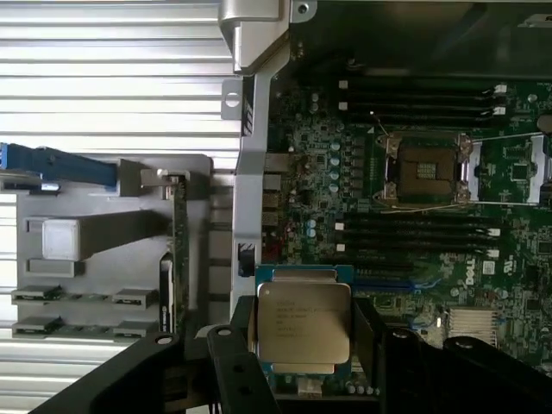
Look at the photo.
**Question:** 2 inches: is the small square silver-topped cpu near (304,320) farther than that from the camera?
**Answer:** yes

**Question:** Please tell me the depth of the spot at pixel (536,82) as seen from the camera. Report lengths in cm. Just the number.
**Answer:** 33.3

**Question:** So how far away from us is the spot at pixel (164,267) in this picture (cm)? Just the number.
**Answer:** 29.4

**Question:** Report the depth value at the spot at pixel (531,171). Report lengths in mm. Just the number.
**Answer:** 291

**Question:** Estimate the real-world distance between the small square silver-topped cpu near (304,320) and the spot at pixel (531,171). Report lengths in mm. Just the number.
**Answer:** 274

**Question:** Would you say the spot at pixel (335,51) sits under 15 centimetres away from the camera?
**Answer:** no

